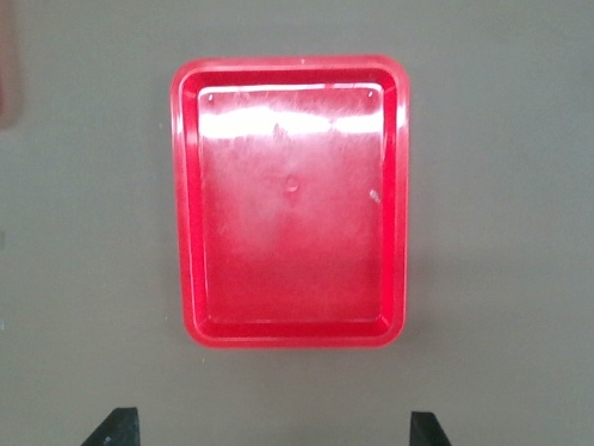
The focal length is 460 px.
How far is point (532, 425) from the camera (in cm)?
59.7
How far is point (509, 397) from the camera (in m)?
0.59
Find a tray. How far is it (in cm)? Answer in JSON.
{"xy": [291, 144], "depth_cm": 54.4}
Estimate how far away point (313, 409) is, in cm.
60.1
